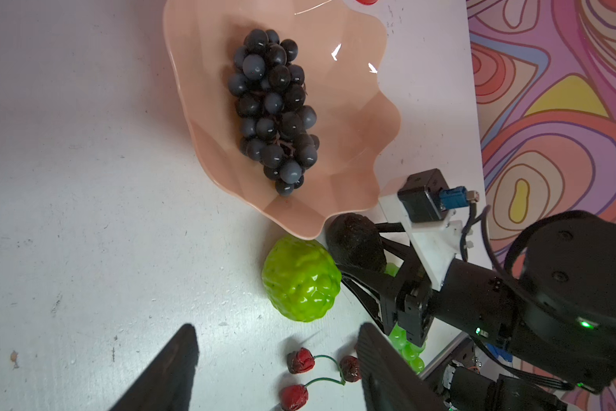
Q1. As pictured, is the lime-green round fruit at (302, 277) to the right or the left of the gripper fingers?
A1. Right.

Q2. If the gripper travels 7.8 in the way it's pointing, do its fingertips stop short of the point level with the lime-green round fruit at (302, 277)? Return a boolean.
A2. False

